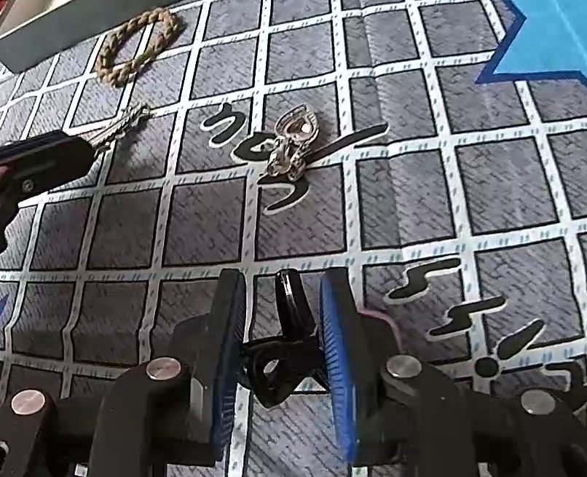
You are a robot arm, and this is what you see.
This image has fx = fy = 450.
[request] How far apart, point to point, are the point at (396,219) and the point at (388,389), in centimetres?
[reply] Roughly 9 cm.
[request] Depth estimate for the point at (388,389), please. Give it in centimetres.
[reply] That's 8 cm.
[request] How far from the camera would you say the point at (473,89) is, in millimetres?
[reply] I'd estimate 171 mm.
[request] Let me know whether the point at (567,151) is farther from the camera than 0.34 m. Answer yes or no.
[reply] no
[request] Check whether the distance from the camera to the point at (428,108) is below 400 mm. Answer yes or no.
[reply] yes
